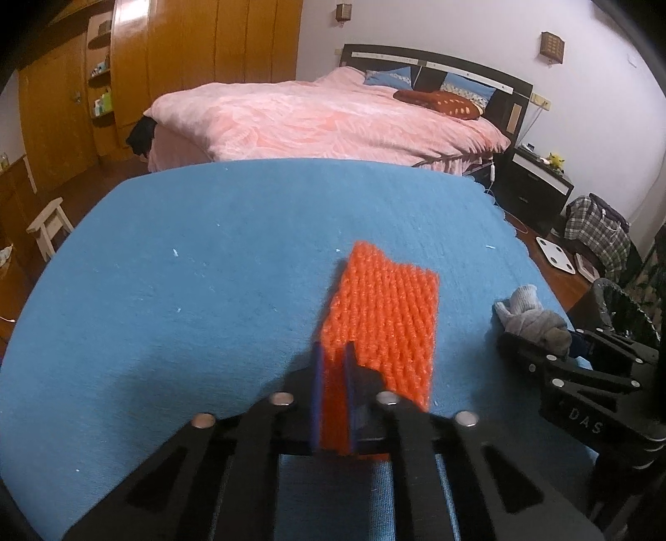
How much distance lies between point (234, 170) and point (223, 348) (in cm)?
25.3

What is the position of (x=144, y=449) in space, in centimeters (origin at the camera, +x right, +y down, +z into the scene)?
(-9.6, 8.5, 8.2)

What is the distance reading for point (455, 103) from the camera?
1138 mm

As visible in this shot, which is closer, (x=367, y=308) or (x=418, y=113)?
(x=367, y=308)

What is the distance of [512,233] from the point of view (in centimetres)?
26.4

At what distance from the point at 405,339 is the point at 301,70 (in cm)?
359.1

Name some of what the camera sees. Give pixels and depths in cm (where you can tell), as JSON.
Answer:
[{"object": "orange foam net sleeve", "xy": [387, 316]}, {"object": "desk", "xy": [187, 271], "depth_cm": 16.7}]

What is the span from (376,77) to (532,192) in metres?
1.516

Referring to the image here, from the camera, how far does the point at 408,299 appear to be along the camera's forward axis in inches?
5.94

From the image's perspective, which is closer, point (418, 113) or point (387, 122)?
point (387, 122)

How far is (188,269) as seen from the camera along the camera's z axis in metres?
0.169

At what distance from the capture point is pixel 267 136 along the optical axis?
15.71 inches

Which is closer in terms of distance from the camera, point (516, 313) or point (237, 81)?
point (516, 313)

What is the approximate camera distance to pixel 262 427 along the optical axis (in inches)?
2.53

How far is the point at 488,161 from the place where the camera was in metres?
1.184

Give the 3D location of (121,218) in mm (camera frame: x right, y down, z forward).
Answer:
(-242, -75, 210)

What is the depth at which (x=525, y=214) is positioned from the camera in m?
1.346

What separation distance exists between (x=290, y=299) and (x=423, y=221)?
6.43 inches
